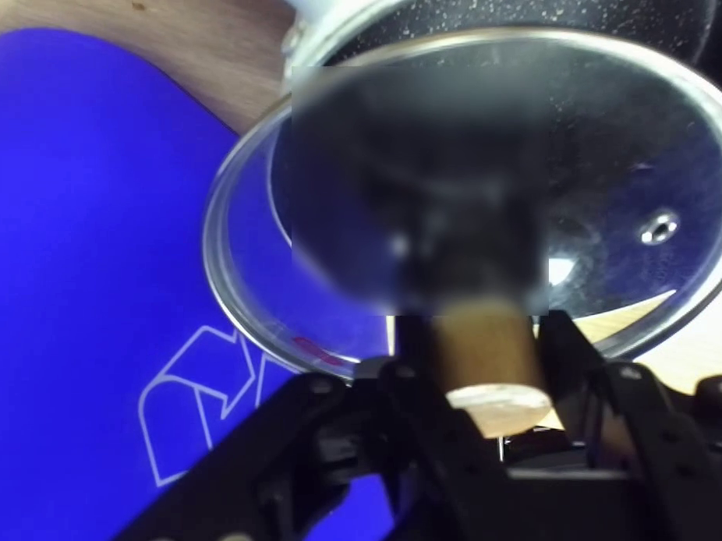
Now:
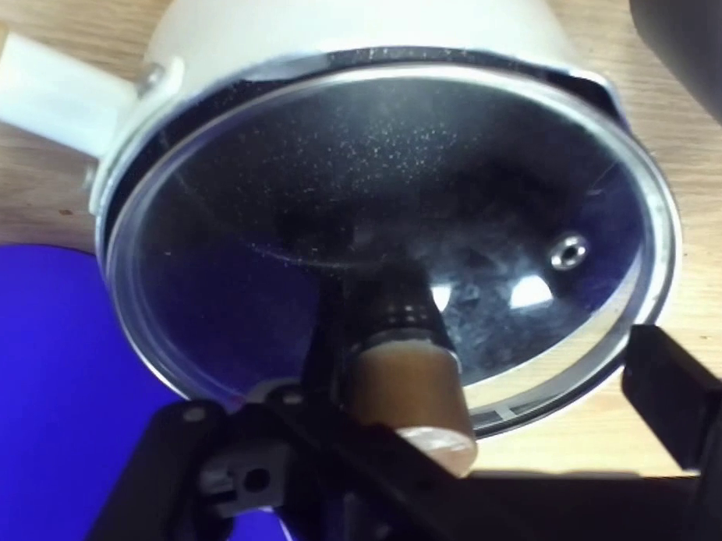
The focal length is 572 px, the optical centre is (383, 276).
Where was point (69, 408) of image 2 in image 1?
[125, 212]
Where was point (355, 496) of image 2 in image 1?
on the gripper
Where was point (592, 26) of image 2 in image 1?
out of view
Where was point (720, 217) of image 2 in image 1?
out of view
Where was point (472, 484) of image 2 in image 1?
on the gripper
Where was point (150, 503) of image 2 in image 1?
on the gripper
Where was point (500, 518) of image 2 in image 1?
on the gripper
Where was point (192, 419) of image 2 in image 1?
on the gripper
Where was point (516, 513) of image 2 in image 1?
on the gripper
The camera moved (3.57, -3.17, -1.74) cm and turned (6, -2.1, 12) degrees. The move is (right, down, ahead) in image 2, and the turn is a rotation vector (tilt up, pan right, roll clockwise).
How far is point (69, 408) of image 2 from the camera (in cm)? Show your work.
Same point in image 1: (125, 212)
Lens distortion: small
Corrected for the turn = (125, 212) rotated by (-6, 2.1, -12) degrees = (149, 324)
Parallax in y = 324 - 408 = -84 px
Pixels from centre = 324 - 276 = 48 px
Depth = (focal length * move down - pixels from centre * move ahead) / parallax = (572 * (-3.17) - 48 * (-1.74)) / (-84) = (-1813.24 - (-83.52)) / (-84) = -1729.72 / (-84) = 20.6 cm
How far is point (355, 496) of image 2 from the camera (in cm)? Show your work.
Same point in image 1: it moves with the camera, so can't triangulate
Depth: about 9.1 cm
